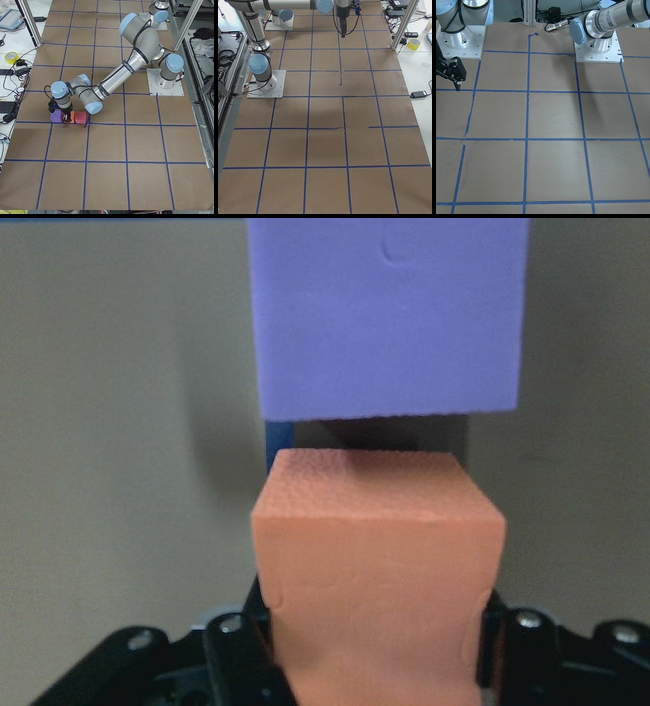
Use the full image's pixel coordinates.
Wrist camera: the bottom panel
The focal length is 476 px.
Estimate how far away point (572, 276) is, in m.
0.156
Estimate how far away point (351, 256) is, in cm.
9.8
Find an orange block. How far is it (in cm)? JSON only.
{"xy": [378, 565], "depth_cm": 10.9}
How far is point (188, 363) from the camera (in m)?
0.165
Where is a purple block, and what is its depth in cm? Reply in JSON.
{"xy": [388, 315], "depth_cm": 10.1}
